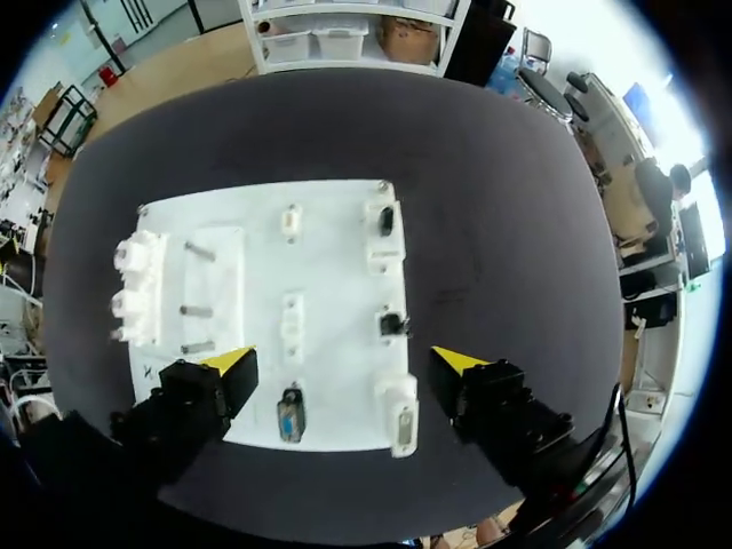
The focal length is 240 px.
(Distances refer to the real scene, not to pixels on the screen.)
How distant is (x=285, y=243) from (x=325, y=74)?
0.875 feet

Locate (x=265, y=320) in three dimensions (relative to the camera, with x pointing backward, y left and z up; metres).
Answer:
(-0.192, 0.073, -0.045)

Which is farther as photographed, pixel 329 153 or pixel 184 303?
pixel 329 153

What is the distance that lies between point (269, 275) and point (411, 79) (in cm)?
33.9

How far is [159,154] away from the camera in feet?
0.75

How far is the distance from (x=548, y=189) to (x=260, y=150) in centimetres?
38.7

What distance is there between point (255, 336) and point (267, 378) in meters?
0.04

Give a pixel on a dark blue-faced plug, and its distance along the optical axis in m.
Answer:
(291, 414), 0.139 m

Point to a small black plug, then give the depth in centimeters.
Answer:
(392, 324), 17.7 centimeters

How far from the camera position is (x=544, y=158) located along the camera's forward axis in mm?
265

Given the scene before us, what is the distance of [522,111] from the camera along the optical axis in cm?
28.7

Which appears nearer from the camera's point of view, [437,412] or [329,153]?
[437,412]

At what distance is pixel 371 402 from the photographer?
0.18 metres

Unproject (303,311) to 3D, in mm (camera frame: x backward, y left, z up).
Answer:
(-196, 41, -37)

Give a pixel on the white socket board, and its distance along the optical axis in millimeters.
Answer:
(332, 263), 205 millimeters

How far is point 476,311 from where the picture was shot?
0.691 ft

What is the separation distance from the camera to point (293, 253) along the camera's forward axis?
20.5 centimetres

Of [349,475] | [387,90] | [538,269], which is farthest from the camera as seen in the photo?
[387,90]

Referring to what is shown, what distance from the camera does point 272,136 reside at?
0.24 metres

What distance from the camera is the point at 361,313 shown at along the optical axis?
0.20m

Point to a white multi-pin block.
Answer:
(399, 419)
